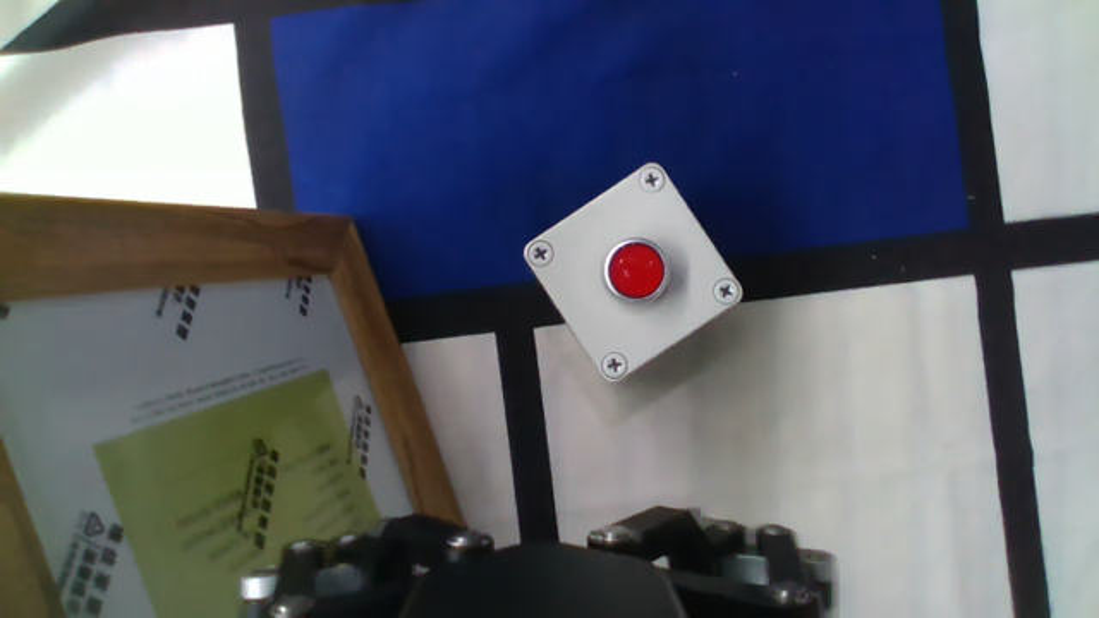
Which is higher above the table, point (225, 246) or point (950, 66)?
point (225, 246)
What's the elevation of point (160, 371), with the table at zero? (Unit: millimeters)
160
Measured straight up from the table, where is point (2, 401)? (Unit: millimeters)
220
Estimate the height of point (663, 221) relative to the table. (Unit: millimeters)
83
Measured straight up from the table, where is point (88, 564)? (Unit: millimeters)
212
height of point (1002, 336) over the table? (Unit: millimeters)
0
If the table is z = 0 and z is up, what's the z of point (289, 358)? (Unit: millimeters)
87
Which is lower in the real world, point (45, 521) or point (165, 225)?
point (165, 225)
